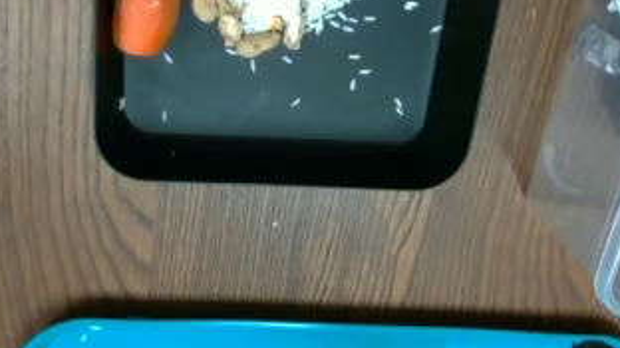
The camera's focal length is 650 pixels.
**Question:** Point (104, 138) and point (263, 307): which of them is farther from the lens?
**Answer:** point (263, 307)

**Question:** What is the direct line distance between point (263, 307) and point (312, 90)? (Unit: mm) Digits only.
**Answer:** 142

**Question:** Kindly provide the distance between point (332, 174) and point (150, 261). (Unit: mm) Digits only.
**Answer:** 120

**Question:** camera to point (356, 191) distance pls
(Unit: mm) Digits only.
**Answer:** 381

**Question:** Say the depth of point (332, 174). (Unit: mm) Digits only.
**Answer:** 357

**Question:** What is the direct line distance between point (297, 239) and point (356, 191)? (Unit: mm) Digits only.
**Answer:** 45

